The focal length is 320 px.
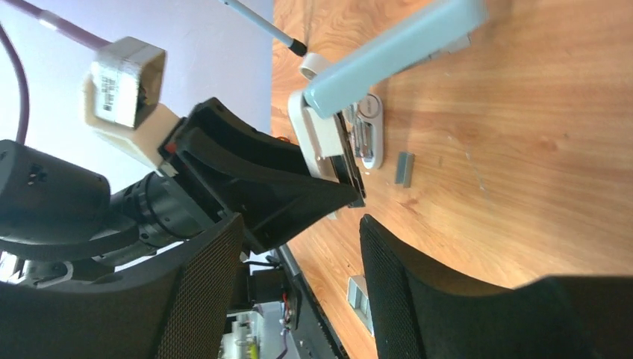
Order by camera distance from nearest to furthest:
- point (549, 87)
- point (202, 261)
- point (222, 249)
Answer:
1. point (202, 261)
2. point (222, 249)
3. point (549, 87)

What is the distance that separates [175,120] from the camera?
0.223 meters

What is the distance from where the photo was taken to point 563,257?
0.451 feet

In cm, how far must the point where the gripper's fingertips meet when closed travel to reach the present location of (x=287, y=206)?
7.7

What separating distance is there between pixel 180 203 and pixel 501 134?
0.202 meters

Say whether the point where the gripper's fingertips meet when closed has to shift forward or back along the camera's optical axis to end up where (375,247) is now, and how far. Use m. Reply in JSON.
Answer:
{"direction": "back", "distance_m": 0.037}

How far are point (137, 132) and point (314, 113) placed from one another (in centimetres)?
10.6

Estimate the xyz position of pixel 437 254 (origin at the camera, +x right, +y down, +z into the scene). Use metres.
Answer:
(0.084, 0.052, 0.217)

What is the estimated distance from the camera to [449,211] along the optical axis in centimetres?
20.4

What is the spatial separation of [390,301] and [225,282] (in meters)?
0.061

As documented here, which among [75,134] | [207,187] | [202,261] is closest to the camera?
[202,261]

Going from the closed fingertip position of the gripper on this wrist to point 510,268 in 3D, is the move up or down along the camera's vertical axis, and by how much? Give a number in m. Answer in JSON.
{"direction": "down", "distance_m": 0.027}

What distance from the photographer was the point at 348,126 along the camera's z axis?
0.318 m

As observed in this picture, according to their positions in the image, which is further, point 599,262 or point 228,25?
point 228,25

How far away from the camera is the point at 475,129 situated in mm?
183

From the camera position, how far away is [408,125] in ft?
0.805

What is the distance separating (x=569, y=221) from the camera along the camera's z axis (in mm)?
135

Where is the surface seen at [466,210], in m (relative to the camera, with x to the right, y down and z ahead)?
(0.091, 0.020, 0.191)

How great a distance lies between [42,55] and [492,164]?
34.90 inches

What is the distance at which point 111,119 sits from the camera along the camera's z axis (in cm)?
17.6

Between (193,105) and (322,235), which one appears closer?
(322,235)

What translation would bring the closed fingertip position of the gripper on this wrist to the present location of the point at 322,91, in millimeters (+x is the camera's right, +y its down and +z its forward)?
(11, -69, 37)

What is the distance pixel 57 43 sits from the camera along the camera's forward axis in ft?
2.243

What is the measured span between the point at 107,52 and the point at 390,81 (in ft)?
0.659

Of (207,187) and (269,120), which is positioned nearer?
(207,187)

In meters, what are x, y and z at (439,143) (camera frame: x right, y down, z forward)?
(0.083, -0.023, 0.213)

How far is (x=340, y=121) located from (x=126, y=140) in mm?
127
